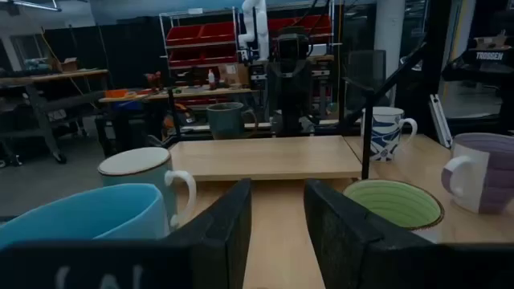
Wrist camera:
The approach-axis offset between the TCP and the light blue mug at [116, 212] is 0.06 metres.
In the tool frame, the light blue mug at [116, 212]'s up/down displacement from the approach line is 0.05 metres down.
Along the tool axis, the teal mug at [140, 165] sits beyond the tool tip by 0.21 metres.
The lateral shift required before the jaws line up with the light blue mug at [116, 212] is 0.11 metres to the left.
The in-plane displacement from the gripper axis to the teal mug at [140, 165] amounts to 0.17 metres to the left and 0.08 metres down.
